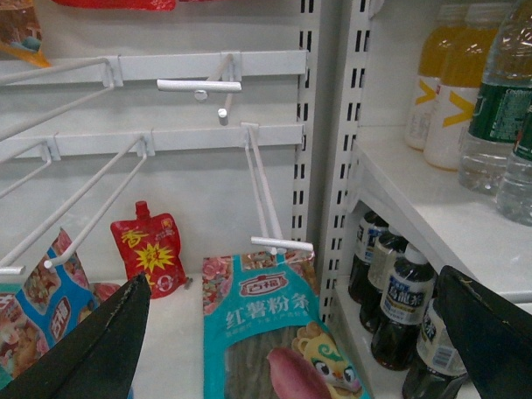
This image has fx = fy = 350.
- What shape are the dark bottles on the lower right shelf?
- They are roughly cylindrical.
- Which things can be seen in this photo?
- Colourful bags, drink bottles, white hooks, shelves, gripper parts
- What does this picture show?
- It shows white store-style shelving with mostly empty hanging hooks and colourful bags on the left, and bottled drinks on shelves on the right, with dark gripper parts at the lower edges.
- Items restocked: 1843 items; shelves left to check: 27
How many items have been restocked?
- 1843 items
- Please report the distance between the lens and the point seen at x=274, y=343. Answer in a sentence.
- Its depth is about 457 mm.
